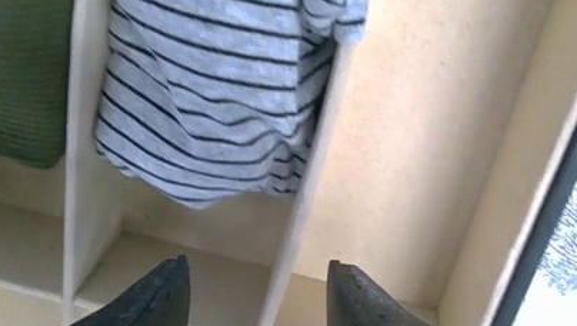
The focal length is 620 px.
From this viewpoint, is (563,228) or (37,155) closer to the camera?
(37,155)

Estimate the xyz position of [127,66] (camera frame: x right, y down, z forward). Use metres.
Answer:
(-0.042, -0.025, 0.162)

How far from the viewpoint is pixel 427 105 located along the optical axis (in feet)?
0.623

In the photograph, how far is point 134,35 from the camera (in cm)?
15.7

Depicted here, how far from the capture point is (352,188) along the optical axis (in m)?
0.203

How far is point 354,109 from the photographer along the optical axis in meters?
0.193

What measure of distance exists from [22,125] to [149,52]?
39 mm

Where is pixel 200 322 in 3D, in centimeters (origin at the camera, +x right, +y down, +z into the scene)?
(-2.6, 4.8, 18.1)

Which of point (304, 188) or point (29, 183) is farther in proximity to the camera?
point (29, 183)

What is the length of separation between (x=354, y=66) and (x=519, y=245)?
0.071 metres

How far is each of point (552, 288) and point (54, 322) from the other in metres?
0.186

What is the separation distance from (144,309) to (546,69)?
12.4cm

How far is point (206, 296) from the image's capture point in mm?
193

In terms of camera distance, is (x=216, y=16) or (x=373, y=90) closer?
(x=216, y=16)

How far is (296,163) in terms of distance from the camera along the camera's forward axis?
0.535 feet

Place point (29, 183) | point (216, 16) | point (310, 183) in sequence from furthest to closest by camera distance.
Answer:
point (29, 183) > point (310, 183) > point (216, 16)

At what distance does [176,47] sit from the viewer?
14.1 cm

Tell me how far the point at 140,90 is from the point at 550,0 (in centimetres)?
11.5

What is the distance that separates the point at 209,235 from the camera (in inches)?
8.46

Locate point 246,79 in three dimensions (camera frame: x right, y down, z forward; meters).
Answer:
(-0.010, -0.019, 0.141)

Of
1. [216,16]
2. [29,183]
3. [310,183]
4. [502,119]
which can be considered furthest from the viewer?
[29,183]

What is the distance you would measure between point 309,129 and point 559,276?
110 millimetres

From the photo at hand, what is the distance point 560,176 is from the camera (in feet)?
0.494
